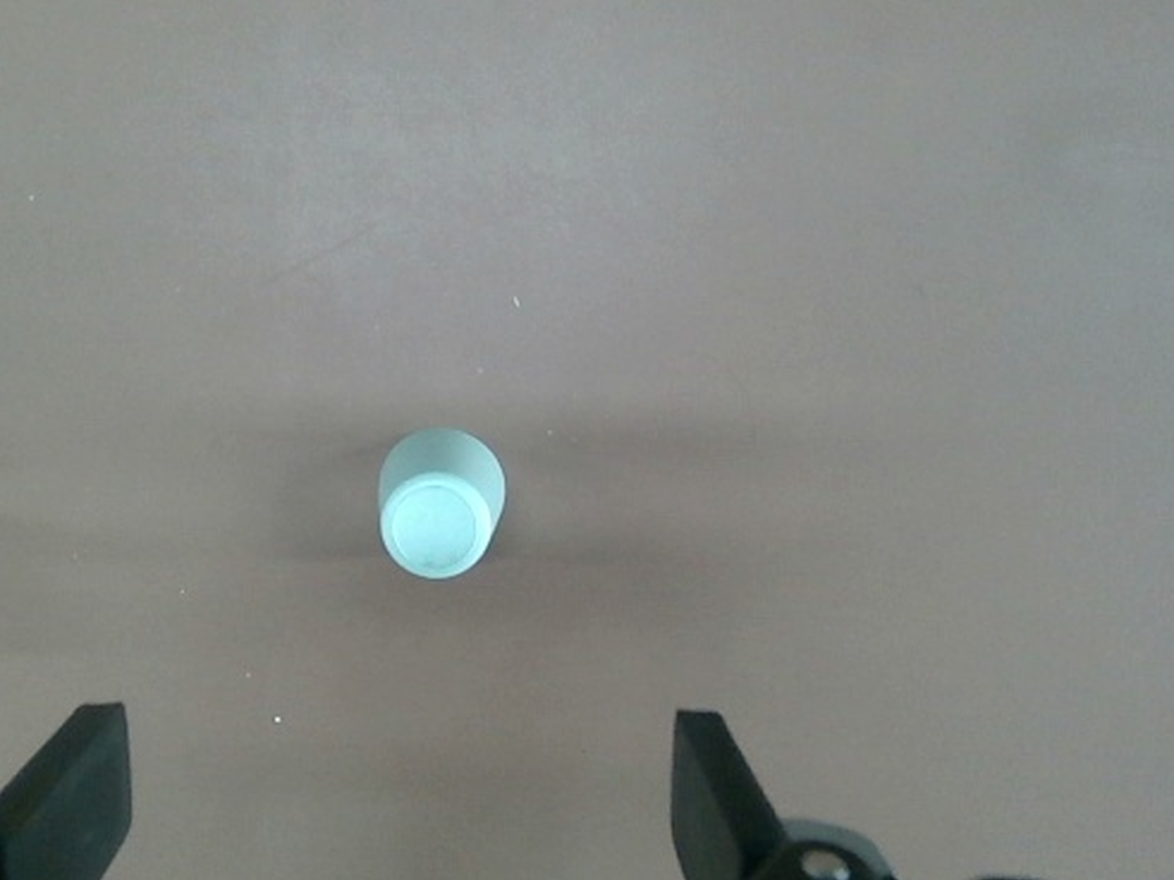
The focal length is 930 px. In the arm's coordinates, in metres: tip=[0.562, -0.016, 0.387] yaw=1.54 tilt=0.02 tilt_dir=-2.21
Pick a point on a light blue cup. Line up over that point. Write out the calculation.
Light blue cup: at (443, 477)
Going straight down, the gripper lands at: (457, 427)
Offset right in the picture: about -0.006 m
Offset up in the picture: about -0.013 m
Picture right, in the arm's axes = (cos(yaw), sin(yaw)) = (cos(1.54), sin(1.54)) = (0.031, 1.000)
Picture up, in the arm's axes = (-sin(yaw), cos(yaw)) = (-1.000, 0.031)
Move = offset right * picture right + offset up * picture up = -0.006 * (0.031, 1.000) + (-0.013) * (-1.000, 0.031) = (0.013, -0.006) m
Goal = tip + move = (0.562, -0.016) + (0.013, -0.006) = (0.575, -0.022) m
Length of the move = sqrt(0.013^2 + (-0.006)^2) = 0.014 m
Lined up before the move (within 0.02 m)? 0.014 < 0.02, so yes
